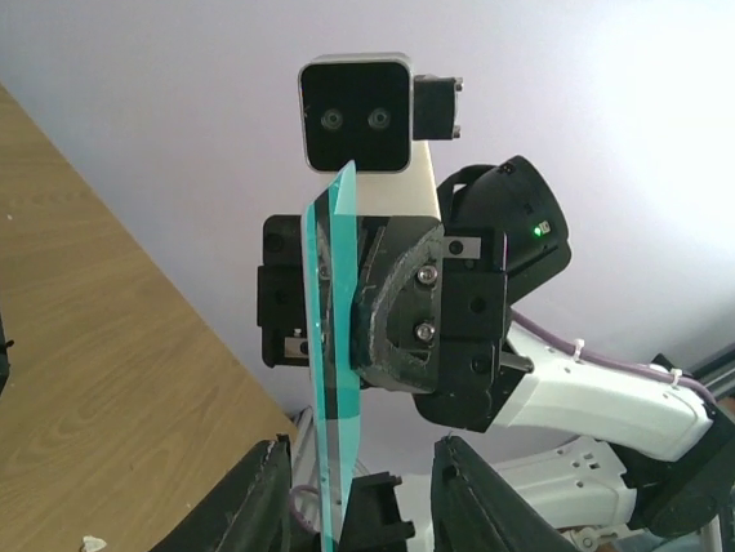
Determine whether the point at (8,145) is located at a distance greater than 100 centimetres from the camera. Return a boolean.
False
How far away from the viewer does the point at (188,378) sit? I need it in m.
~0.557 metres
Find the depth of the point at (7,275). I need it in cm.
~43.2 centimetres
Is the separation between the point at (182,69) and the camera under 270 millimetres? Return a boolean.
False
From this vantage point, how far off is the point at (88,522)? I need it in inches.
~13.9 inches
